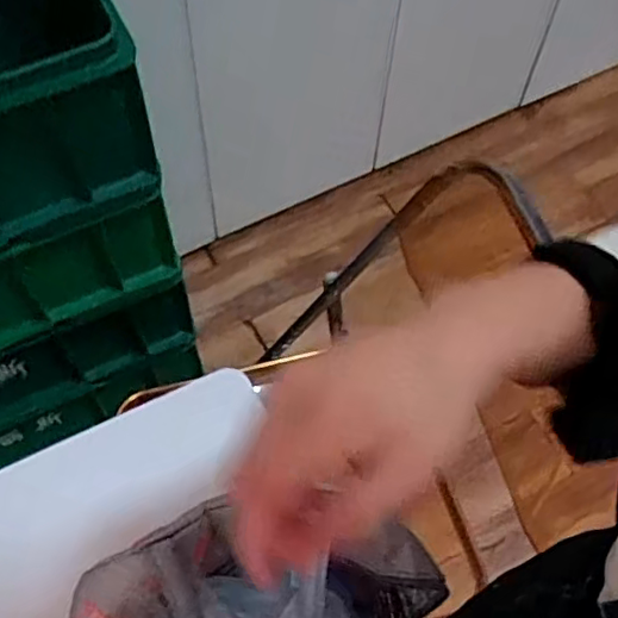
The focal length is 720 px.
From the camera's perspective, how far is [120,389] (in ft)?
3.108

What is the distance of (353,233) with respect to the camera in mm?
1640

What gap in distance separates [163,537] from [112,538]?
23.2 cm

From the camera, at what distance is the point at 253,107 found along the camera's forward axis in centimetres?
162.2

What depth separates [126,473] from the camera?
0.598m

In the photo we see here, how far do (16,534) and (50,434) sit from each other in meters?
0.440

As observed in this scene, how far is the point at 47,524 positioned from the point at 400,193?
4.169ft

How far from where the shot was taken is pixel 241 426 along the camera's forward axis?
624 millimetres

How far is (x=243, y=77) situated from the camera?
5.062ft

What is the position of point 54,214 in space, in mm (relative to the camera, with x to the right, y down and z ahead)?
(-238, -78, 688)

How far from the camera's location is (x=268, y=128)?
5.523 ft

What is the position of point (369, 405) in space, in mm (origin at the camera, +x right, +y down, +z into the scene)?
(22, 38, 269)

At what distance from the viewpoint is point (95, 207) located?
703mm

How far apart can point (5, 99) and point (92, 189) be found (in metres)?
0.116

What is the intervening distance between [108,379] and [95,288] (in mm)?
178

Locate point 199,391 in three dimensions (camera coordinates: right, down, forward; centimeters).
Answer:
(-9.8, 7.6, 62.3)

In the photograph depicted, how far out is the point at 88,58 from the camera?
615 mm

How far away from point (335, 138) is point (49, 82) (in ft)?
4.068
